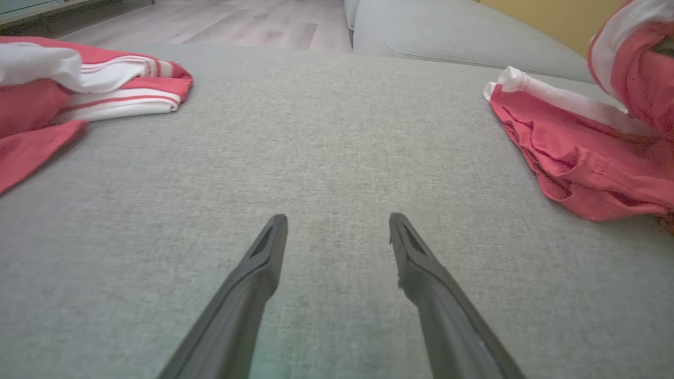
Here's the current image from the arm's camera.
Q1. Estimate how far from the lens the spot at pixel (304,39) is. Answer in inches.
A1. 68.0

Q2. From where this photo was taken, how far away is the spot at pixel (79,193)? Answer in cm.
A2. 13.9

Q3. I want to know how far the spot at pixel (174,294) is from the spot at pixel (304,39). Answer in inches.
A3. 75.8

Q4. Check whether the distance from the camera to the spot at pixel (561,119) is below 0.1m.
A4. No.

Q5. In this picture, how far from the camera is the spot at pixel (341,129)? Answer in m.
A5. 0.193

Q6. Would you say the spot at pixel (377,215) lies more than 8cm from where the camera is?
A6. Yes.

